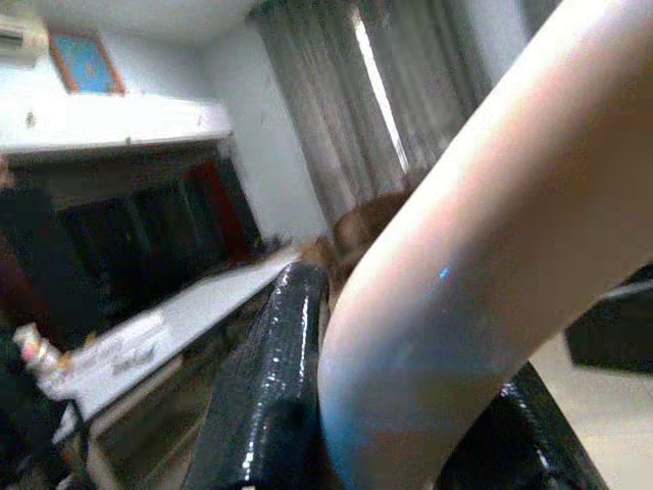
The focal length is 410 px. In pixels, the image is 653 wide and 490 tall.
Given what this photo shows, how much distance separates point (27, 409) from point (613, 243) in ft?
3.550

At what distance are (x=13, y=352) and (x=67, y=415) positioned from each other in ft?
0.627

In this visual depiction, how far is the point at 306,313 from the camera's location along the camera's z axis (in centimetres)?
7.0

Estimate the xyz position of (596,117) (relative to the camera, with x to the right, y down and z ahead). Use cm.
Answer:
(3.7, -1.7, 5.6)

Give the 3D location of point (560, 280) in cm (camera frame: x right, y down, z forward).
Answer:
(3.7, 0.6, 6.4)

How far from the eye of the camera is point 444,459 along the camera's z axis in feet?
0.202

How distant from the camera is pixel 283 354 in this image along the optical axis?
60 mm

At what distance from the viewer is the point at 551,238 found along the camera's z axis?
0.063 meters

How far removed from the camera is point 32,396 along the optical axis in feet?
2.906

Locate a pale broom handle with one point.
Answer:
(480,226)

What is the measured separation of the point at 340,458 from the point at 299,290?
2.7cm

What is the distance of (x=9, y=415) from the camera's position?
821 mm

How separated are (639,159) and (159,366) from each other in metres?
1.292

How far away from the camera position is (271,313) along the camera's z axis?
6.6 cm

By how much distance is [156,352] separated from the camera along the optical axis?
1320 millimetres
